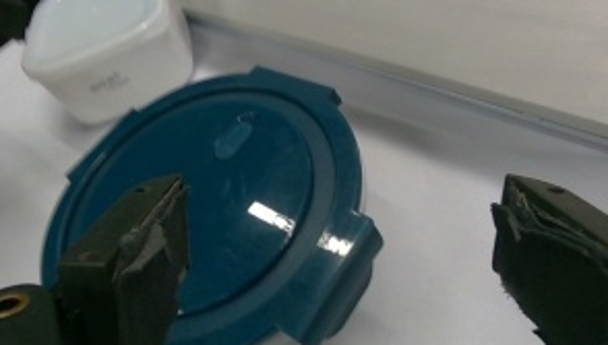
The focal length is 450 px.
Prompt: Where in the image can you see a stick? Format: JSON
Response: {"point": null}

